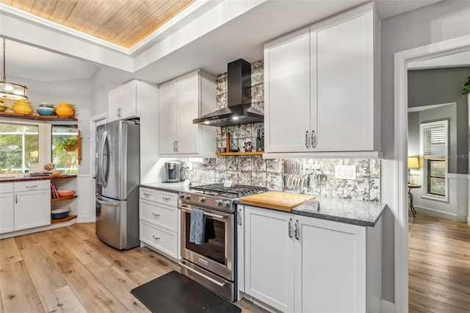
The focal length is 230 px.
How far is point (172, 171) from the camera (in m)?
3.564
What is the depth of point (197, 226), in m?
2.340
